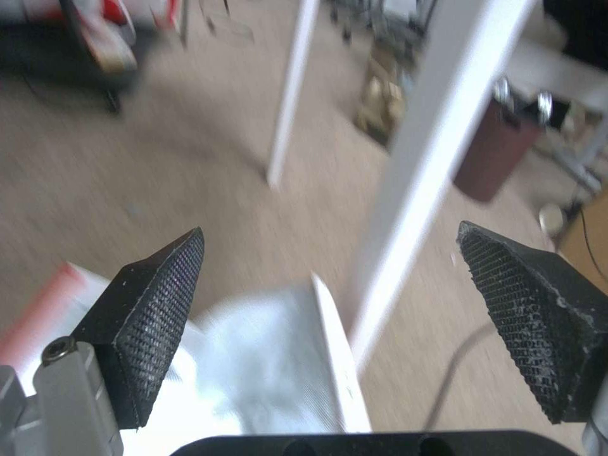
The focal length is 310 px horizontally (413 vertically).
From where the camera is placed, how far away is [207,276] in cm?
61.0

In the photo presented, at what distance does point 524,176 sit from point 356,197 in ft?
2.956

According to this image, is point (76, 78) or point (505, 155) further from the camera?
point (505, 155)

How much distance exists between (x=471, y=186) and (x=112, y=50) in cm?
114.1

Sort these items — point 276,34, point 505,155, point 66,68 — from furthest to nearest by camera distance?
point 276,34 > point 505,155 > point 66,68

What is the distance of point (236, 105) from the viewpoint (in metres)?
1.019

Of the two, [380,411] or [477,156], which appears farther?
[477,156]

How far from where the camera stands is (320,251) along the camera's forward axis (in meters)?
0.742

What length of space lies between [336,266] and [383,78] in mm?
630

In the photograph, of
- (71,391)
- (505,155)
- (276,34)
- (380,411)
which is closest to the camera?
(71,391)

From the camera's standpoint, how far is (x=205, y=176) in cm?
78.0

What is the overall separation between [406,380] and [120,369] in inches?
22.59

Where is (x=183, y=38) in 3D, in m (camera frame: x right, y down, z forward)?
(-0.462, -0.554, 1.176)

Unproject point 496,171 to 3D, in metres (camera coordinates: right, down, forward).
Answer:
(0.669, -0.156, 1.066)

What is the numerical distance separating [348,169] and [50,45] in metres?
0.823

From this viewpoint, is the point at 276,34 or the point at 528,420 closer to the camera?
the point at 528,420

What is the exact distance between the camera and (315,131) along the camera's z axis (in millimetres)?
1084

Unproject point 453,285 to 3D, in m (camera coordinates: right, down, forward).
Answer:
(0.368, 0.101, 0.761)

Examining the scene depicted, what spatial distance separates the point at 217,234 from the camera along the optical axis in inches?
26.90

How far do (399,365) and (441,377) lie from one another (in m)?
0.082

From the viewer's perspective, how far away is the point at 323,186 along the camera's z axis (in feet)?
2.985

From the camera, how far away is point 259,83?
45.75 inches

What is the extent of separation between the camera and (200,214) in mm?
707
